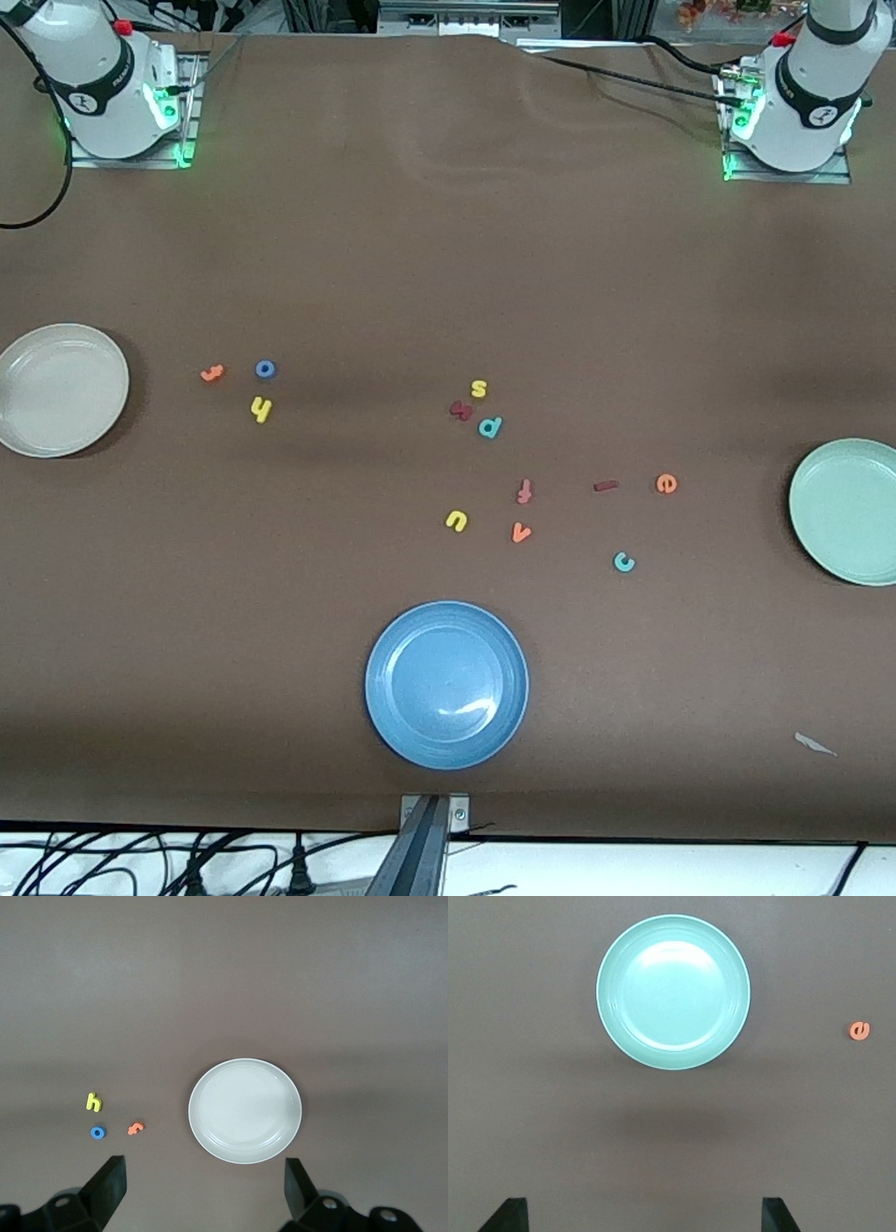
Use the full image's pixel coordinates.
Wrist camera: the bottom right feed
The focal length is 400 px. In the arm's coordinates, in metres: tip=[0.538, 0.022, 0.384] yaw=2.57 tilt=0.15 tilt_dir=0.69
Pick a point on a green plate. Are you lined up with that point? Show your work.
Green plate: at (673, 991)
Going straight down, the gripper lands at: (676, 1036)
Offset right in the image ≈ -0.002 m
Offset up in the image ≈ 0.059 m
Image right, in the arm's axes = (cos(yaw), sin(yaw)) = (cos(2.57), sin(2.57)) = (-0.841, 0.541)
Image up, in the arm's axes = (-sin(yaw), cos(yaw)) = (-0.541, -0.841)
Move = offset right · image right + offset up · image up = -0.002 · (-0.841, 0.541) + 0.059 · (-0.541, -0.841) = (-0.030, -0.051) m
Target = tip + move = (0.538, 0.022) + (-0.030, -0.051) = (0.508, -0.029) m
Length of the move = √((-0.030)² + (-0.051)²) = 0.059 m
Lined up (within 0.02 m)? 0.059 ≥ 0.02, so no
